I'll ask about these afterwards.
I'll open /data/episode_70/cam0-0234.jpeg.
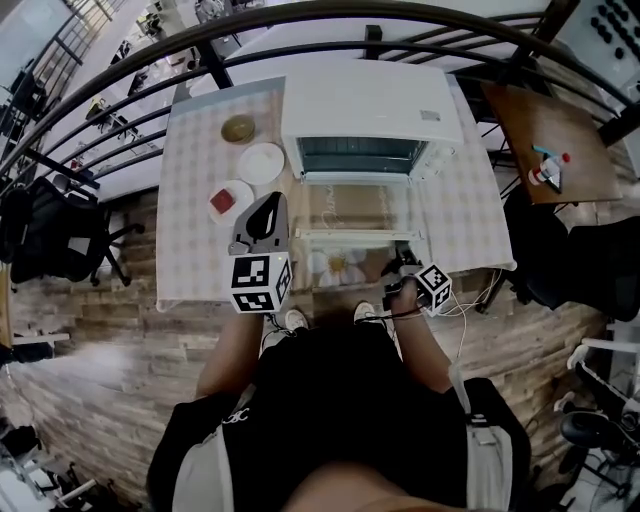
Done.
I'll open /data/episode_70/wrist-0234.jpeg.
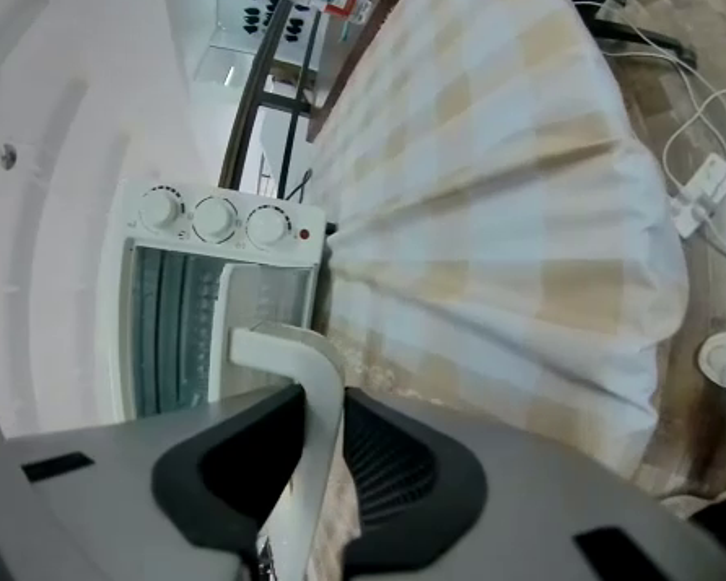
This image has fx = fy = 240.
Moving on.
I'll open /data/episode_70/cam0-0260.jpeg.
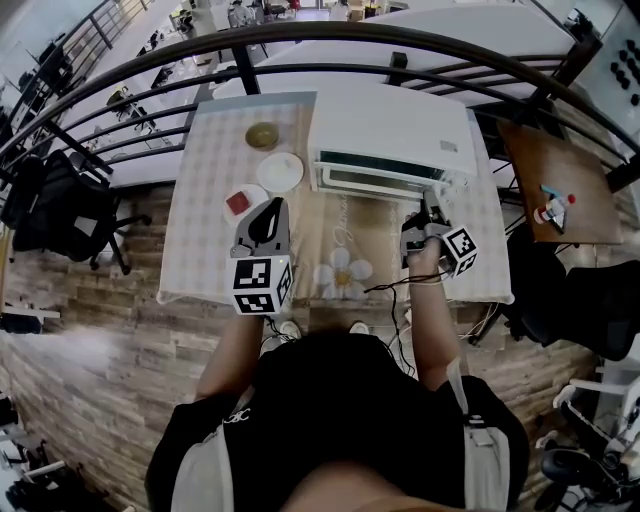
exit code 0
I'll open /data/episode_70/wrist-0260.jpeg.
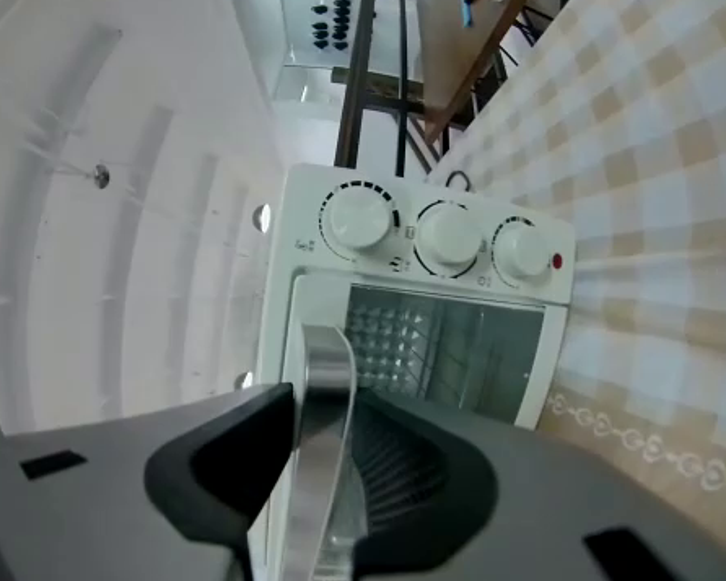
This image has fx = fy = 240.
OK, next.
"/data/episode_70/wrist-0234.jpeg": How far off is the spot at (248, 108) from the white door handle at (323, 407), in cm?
Approx. 109 centimeters

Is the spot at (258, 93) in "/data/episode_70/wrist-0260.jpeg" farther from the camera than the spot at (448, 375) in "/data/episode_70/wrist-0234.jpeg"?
Yes

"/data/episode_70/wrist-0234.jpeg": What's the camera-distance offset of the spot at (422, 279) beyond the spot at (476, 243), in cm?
Approx. 4 centimeters

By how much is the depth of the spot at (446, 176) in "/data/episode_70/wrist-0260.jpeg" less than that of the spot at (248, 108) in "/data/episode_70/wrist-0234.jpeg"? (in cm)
24 centimeters

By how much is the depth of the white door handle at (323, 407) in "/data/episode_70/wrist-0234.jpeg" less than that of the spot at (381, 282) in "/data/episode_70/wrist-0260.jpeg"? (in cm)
5 centimeters

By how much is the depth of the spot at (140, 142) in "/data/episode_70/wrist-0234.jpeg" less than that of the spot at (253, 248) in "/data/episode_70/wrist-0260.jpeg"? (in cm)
267 centimeters

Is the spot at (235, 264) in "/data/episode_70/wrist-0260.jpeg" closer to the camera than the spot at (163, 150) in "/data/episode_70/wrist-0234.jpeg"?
No

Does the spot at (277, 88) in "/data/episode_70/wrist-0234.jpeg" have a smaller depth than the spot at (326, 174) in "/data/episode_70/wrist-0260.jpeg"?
No

